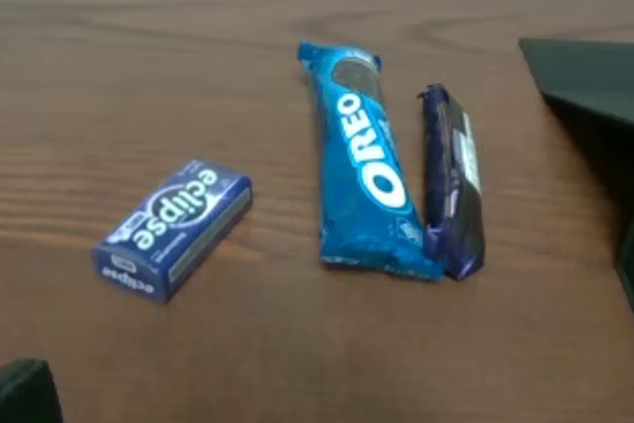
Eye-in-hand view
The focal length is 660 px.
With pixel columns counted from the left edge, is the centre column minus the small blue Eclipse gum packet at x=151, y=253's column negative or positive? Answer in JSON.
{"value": "positive"}
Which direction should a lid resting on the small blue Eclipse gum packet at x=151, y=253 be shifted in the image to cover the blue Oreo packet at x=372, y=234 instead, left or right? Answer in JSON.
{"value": "right"}
